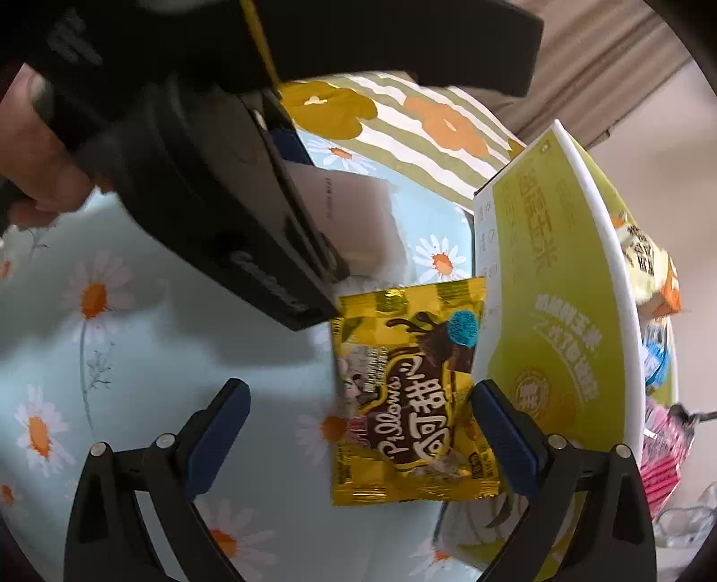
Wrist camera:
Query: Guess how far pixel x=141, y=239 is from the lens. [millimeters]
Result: 123
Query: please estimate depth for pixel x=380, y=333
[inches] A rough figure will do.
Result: 5
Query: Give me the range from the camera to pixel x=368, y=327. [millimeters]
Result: 139
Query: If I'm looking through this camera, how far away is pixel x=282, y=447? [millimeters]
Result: 122
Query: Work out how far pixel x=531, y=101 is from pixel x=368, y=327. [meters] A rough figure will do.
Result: 1.25
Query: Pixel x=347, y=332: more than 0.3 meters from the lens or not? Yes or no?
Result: no
